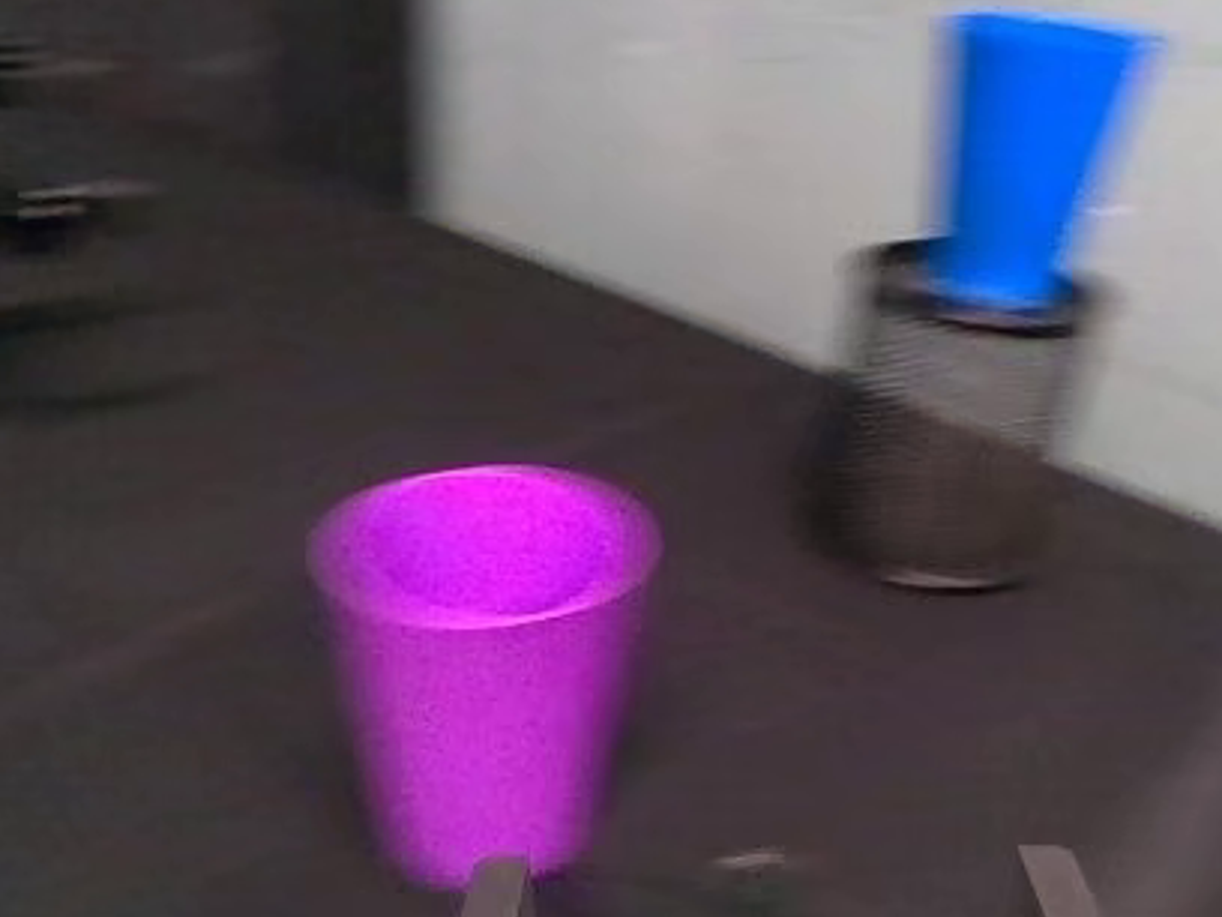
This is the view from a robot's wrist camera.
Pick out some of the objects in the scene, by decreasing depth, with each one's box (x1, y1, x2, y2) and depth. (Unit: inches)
purple cup: [308, 464, 662, 887], 15.3 in
black mesh pencil holder: [809, 240, 1093, 590], 15.1 in
blue cup: [931, 12, 1153, 309], 13.8 in

